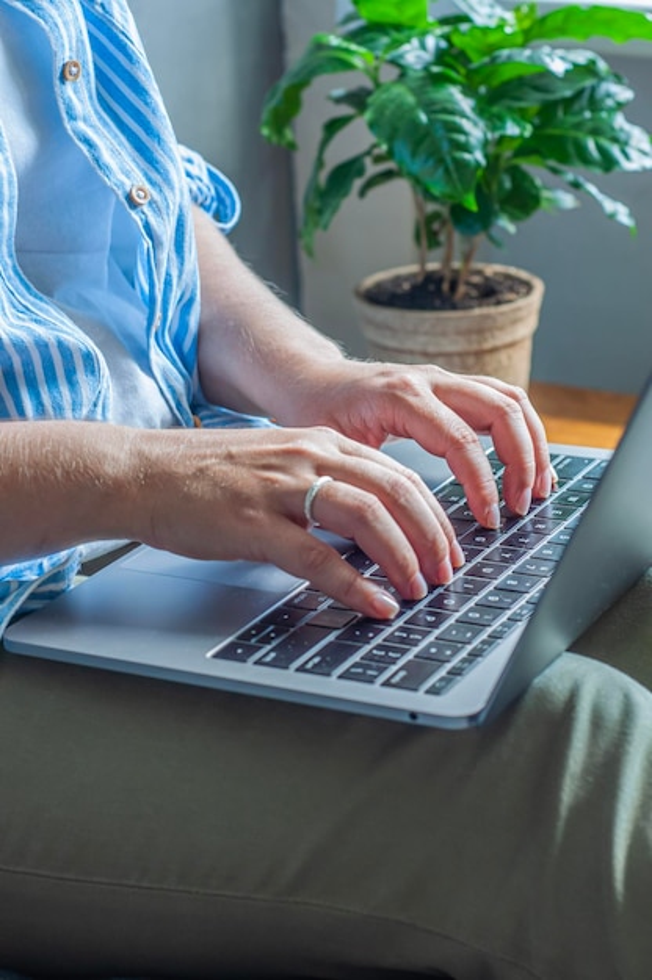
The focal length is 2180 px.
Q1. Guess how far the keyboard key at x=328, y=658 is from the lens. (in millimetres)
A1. 994

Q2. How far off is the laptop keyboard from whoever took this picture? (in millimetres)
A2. 1035

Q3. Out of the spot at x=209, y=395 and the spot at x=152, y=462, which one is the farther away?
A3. spot at x=209, y=395

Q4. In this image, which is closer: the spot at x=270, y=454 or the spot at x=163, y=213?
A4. spot at x=270, y=454

